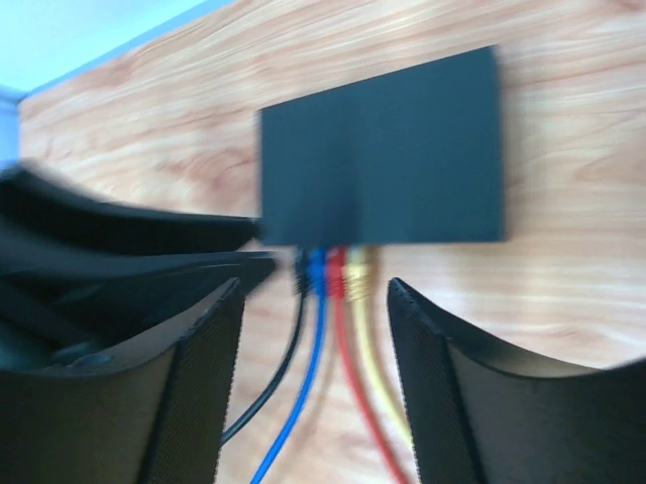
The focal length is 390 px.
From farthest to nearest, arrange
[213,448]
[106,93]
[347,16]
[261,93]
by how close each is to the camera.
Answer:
[106,93], [261,93], [347,16], [213,448]

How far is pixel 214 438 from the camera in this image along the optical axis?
0.104 meters

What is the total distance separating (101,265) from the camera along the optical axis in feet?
0.494

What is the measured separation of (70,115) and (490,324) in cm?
53.1

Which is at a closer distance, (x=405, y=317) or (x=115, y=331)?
(x=405, y=317)

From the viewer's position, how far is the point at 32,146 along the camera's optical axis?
546mm

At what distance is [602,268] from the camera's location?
0.615 ft

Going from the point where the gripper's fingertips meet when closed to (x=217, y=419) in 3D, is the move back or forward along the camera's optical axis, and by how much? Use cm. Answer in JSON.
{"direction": "back", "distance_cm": 4.2}

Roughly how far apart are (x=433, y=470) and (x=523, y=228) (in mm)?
155

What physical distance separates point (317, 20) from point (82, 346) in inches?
10.11

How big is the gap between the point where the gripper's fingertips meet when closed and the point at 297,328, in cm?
12.9

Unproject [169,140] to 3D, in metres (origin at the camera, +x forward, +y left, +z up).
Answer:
(0.375, 0.144, 0.096)

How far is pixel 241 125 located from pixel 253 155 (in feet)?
0.098

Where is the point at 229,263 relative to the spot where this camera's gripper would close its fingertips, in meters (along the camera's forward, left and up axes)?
(0.032, 0.040, 0.010)

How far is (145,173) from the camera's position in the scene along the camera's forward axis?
395 mm

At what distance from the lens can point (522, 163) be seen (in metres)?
0.207

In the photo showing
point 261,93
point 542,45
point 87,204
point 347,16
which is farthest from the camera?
point 261,93

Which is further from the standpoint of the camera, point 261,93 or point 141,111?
point 141,111

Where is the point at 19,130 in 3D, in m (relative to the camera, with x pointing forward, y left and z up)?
(0.573, 0.444, 0.163)

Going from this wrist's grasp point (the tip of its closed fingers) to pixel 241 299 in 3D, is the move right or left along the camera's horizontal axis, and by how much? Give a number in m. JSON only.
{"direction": "left", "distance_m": 0.026}

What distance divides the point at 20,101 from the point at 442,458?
0.721 meters

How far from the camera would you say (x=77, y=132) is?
477mm

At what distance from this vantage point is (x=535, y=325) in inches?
8.00

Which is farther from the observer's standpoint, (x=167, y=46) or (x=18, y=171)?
(x=167, y=46)

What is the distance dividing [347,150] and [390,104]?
36mm

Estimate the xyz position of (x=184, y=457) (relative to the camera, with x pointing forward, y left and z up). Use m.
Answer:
(0.082, 0.028, -0.046)

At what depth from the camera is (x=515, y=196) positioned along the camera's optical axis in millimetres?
209
